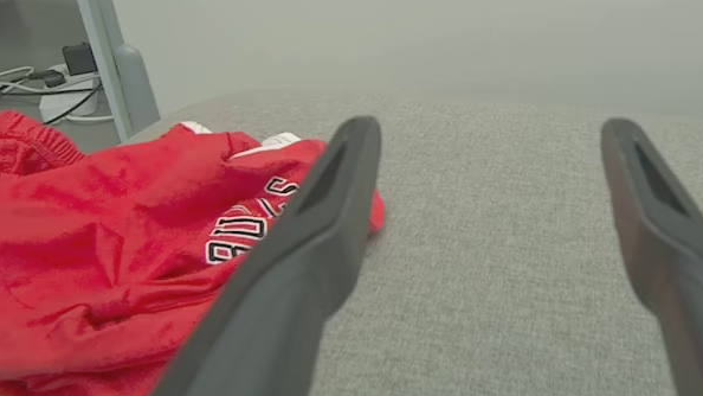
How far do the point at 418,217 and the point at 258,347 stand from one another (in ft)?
0.792

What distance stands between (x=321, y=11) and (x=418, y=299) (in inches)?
22.74

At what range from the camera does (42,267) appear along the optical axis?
0.979ft

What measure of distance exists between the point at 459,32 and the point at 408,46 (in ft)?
0.239

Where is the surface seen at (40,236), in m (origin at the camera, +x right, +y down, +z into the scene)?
(-0.131, 0.014, 0.297)

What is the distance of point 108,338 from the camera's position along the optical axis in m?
0.237

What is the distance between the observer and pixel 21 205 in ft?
1.063

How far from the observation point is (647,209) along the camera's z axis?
74 mm

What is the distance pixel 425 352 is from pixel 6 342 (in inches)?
5.74

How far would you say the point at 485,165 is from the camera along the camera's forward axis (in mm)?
344

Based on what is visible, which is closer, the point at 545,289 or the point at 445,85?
the point at 545,289

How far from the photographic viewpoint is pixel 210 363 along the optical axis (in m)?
0.071

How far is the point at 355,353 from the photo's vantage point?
0.810 ft

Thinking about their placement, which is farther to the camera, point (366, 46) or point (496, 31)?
point (366, 46)

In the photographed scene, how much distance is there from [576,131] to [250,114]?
24.2 centimetres

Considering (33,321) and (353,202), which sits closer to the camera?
(353,202)

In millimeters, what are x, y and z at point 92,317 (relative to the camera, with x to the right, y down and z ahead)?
(-90, 41, 248)

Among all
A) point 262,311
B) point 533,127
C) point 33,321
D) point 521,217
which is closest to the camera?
point 262,311

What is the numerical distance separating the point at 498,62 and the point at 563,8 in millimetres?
110

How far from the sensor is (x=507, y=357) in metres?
0.230

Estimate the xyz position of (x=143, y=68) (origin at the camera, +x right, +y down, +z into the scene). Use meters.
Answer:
(-0.302, -0.196, 0.945)

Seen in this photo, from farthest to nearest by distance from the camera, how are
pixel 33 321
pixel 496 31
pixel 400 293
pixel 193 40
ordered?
pixel 193 40, pixel 496 31, pixel 400 293, pixel 33 321

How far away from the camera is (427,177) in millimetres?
340
